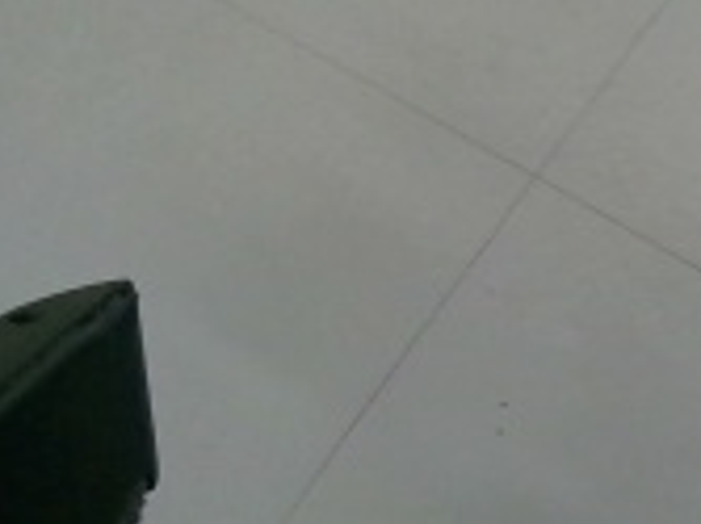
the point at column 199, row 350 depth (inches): 7.9
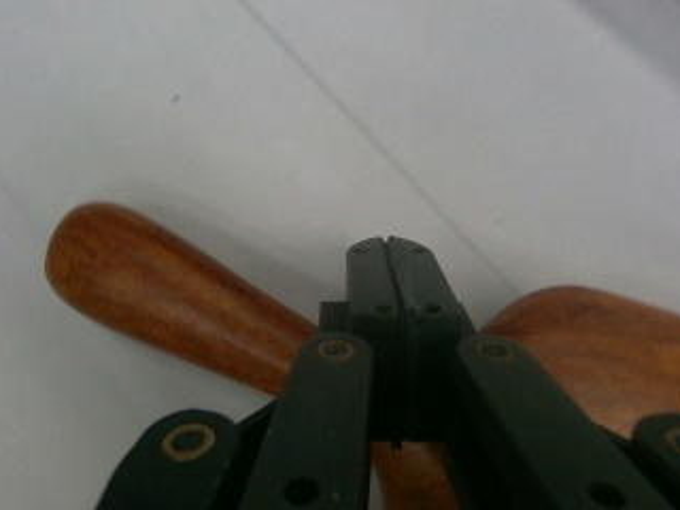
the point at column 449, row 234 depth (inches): 5.0
